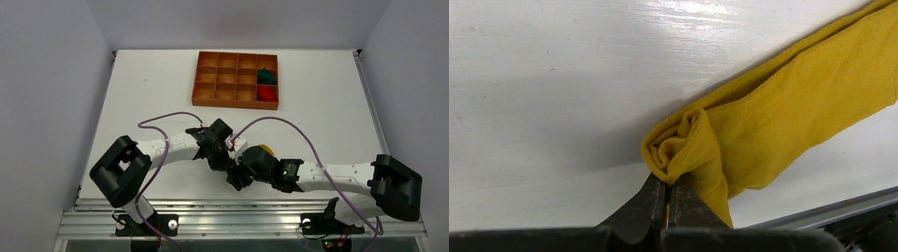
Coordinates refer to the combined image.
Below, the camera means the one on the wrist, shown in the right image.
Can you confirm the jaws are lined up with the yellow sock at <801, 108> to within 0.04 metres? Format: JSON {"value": false}
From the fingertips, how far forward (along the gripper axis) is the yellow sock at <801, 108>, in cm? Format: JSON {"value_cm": 3.9}
